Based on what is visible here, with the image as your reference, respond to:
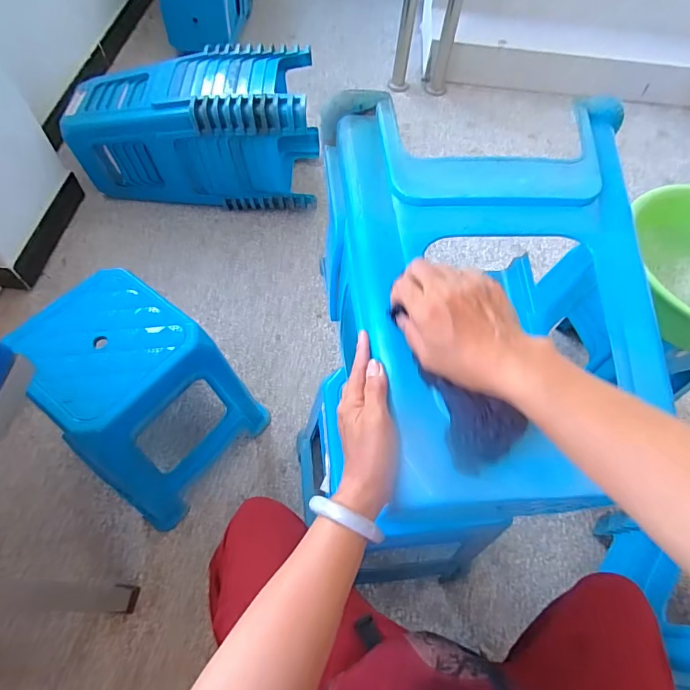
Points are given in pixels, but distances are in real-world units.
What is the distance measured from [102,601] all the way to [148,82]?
1.55 metres

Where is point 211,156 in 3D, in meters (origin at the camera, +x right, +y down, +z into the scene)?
(-0.443, -0.626, 1.440)

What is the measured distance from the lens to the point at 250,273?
1492 millimetres

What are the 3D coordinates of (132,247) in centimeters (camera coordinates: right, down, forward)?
(-77.2, -35.3, 157.6)

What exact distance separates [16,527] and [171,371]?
2.287 feet

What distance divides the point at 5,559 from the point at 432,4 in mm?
2935

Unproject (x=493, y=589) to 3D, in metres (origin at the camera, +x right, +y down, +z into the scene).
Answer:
(0.344, 0.566, 1.005)

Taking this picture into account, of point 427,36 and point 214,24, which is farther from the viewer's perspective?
point 427,36

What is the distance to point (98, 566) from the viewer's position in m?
1.00

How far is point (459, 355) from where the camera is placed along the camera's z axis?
0.34 meters

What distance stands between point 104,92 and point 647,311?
178.9 centimetres

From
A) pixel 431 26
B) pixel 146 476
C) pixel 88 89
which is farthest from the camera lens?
pixel 431 26

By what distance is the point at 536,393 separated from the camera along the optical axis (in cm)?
30.8

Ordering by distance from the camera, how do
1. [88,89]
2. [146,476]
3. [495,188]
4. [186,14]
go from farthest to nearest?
[186,14] → [88,89] → [146,476] → [495,188]

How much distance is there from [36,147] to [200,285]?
682 millimetres

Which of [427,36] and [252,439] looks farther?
[427,36]

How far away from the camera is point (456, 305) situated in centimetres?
34.9

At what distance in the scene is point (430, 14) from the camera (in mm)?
2306

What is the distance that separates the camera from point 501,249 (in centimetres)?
159.3

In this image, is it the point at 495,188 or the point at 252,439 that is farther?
the point at 252,439

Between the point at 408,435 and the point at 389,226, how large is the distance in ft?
0.73

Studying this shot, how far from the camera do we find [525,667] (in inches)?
20.97

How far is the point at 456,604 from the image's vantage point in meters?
0.99
